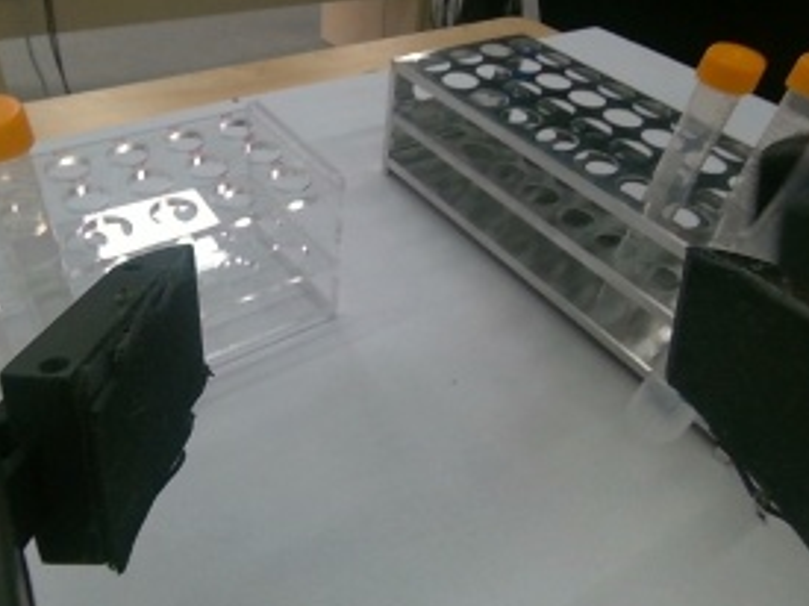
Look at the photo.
Prompt: Tell me the distance between the camera and the smooth orange plastic cap @ (731, 63). Use inches. Round it.
Response: Approx. 9 in.

